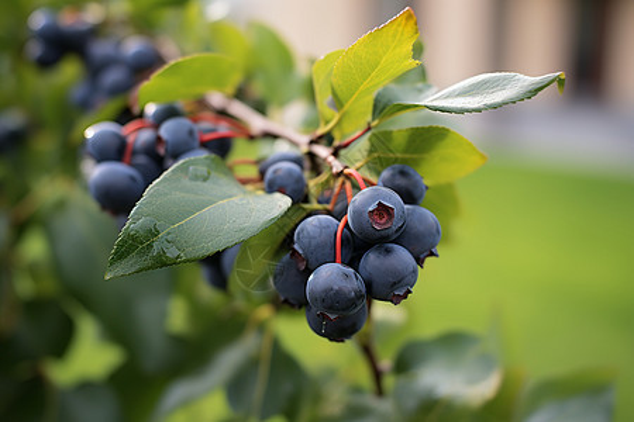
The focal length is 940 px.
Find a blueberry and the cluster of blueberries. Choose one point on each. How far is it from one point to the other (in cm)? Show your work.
Blueberry: pixel (389, 272), depth ≈ 19.1 cm
Cluster of blueberries: pixel (359, 253), depth ≈ 20.3 cm
Gap across the image ≈ 0.6 cm
Depth gap = 20.3 − 19.1 = 1.2 cm
Straight-line distance = √(gap across the image² + depth gap²) = √(0.6² + 1.2²) = 1.3 cm
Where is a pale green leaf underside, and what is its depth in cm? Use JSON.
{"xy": [475, 94], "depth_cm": 19.6}
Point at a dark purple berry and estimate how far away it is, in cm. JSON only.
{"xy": [420, 234], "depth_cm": 19.7}
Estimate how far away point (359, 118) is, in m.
0.23
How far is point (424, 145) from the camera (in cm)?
21.8
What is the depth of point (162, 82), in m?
0.24
